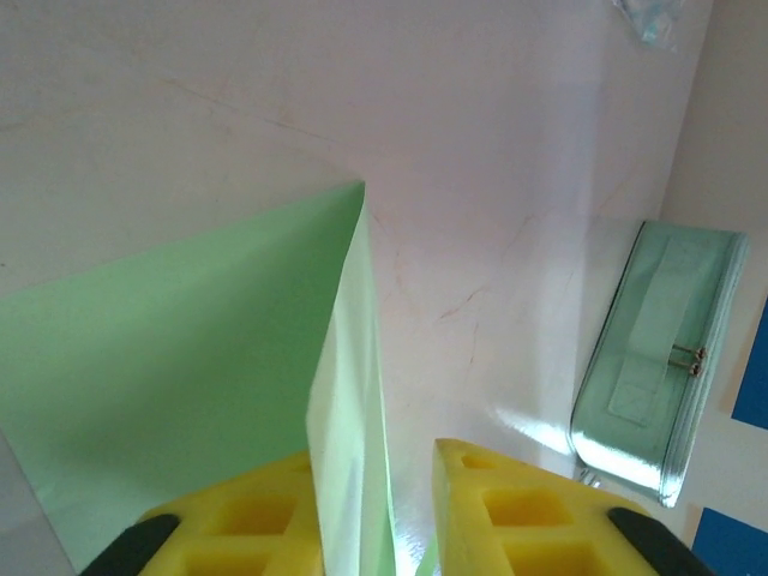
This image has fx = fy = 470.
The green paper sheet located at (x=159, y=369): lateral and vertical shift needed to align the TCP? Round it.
5cm left, then 1cm up
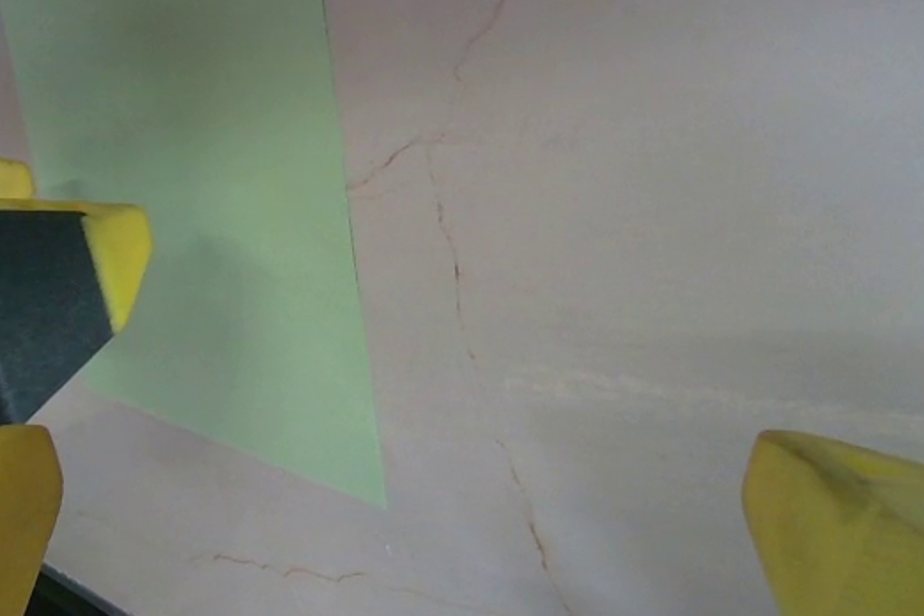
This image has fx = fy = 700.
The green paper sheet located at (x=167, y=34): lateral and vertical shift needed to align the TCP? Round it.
8cm left, then 2cm up
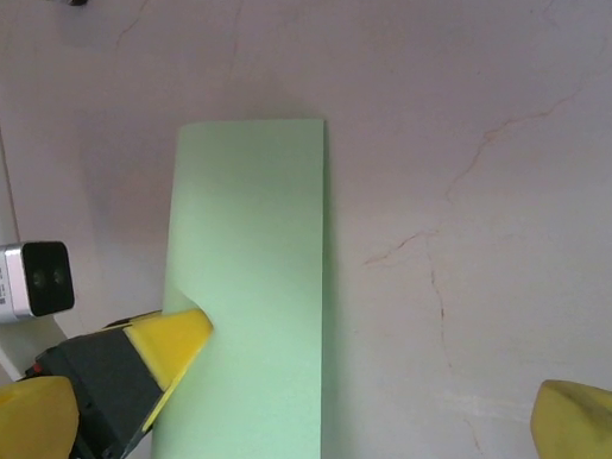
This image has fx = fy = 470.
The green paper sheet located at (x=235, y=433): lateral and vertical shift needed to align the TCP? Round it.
3cm left, then 12cm down
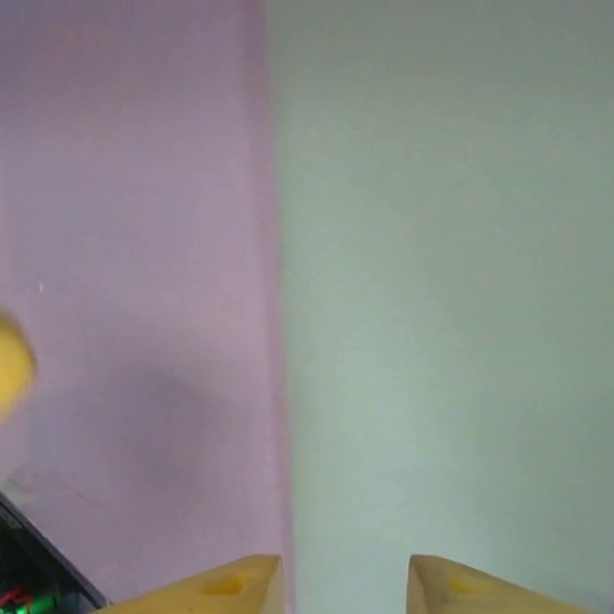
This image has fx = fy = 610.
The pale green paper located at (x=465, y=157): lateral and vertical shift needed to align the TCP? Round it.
3cm right, then 5cm up
